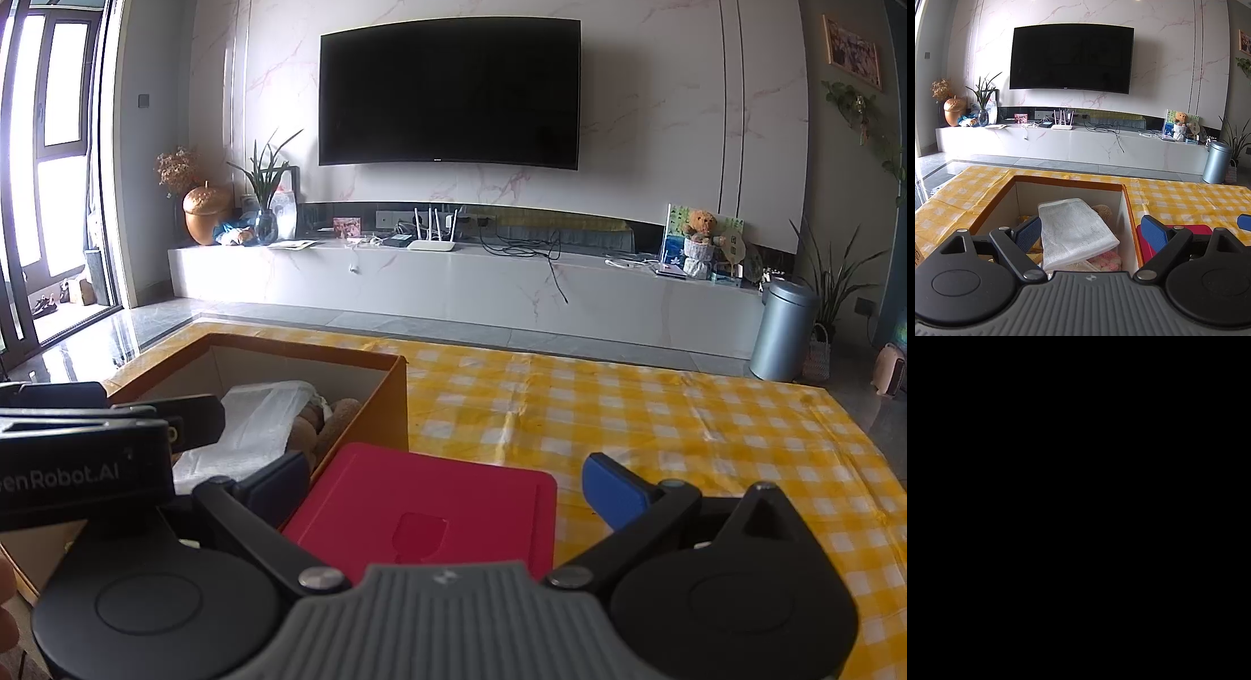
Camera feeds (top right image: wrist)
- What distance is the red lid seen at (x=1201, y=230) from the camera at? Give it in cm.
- 21.6 centimeters
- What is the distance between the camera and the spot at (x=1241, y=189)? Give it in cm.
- 57.4 centimeters
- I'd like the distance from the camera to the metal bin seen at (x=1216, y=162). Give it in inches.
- 57.5 inches
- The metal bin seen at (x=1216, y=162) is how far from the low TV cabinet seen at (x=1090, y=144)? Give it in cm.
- 119.4 centimeters
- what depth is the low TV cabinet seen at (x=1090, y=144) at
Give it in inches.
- 67.5 inches
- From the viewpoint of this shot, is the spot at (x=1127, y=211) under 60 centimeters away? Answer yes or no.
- Yes
